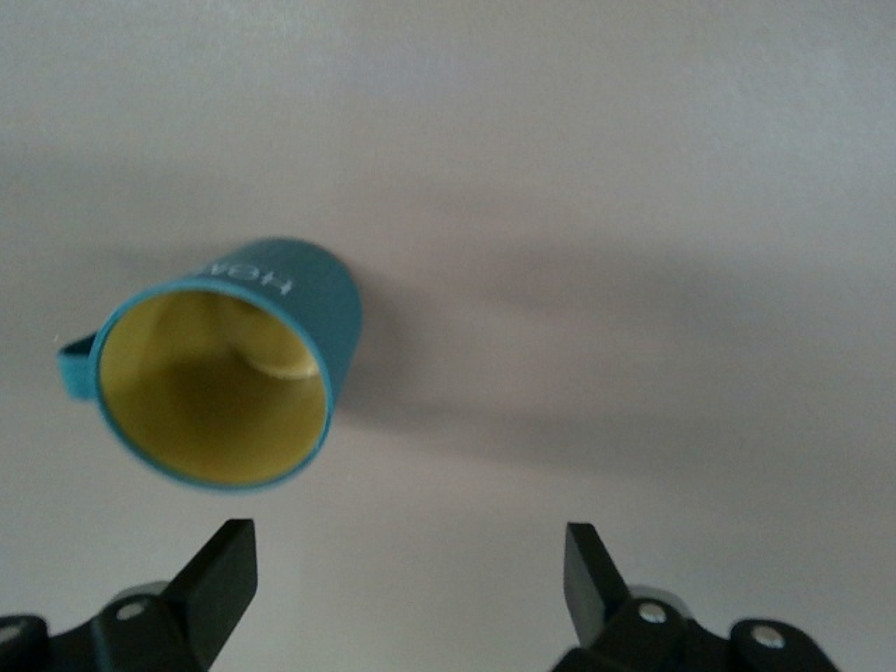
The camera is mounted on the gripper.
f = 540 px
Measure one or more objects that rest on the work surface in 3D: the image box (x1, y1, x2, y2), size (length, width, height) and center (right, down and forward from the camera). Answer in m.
1. blue mug: [57, 238, 361, 489]; [0.091, 0.091, 0.088]; [-0.084, 0.006, 0.234] m

